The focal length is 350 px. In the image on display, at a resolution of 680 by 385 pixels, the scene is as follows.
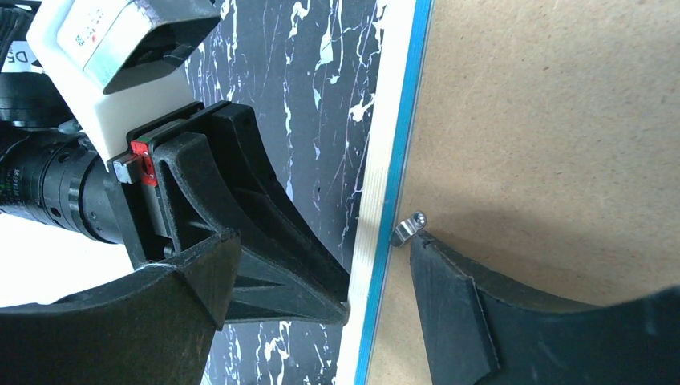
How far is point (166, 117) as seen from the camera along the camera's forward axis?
153 millimetres

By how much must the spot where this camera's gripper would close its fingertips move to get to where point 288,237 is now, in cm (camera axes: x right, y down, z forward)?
(-2.0, 0.4, 3.3)

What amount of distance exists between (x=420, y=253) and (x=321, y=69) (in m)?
0.13

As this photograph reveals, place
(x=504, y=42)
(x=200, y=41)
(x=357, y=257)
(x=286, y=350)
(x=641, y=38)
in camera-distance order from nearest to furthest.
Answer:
(x=641, y=38) → (x=504, y=42) → (x=200, y=41) → (x=357, y=257) → (x=286, y=350)

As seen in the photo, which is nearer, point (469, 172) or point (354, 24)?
point (469, 172)

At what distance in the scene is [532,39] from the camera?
0.11 m

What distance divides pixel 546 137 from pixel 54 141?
0.22 m

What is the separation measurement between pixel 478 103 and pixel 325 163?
0.11m

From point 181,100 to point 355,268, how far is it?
116mm

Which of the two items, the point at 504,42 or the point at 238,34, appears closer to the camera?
the point at 504,42

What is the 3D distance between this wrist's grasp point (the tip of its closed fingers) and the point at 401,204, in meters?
0.04

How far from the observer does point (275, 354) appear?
31.3 centimetres

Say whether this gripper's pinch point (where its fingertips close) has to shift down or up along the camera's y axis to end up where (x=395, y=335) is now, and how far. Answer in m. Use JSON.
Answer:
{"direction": "down", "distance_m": 0.051}

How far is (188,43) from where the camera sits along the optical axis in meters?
0.14

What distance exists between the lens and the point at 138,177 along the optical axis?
13.9cm

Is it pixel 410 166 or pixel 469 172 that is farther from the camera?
pixel 410 166

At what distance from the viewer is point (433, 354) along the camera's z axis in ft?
0.38

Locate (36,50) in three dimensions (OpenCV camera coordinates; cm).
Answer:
(-10.1, -4.8, 11.4)

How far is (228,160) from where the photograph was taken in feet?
0.56

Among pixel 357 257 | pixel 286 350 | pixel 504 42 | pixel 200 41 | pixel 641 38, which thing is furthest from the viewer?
pixel 286 350

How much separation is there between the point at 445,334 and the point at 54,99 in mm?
198

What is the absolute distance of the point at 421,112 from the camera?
14.2 centimetres

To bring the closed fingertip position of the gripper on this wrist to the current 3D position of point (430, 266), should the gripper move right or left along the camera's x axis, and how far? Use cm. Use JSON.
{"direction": "right", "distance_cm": 3.8}

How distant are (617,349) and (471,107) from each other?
0.10 meters

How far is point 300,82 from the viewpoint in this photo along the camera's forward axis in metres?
0.23

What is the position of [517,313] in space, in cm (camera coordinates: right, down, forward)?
(3.1, 2.1, 6.1)

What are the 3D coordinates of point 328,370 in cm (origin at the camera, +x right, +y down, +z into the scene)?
(-0.9, 12.3, 24.4)
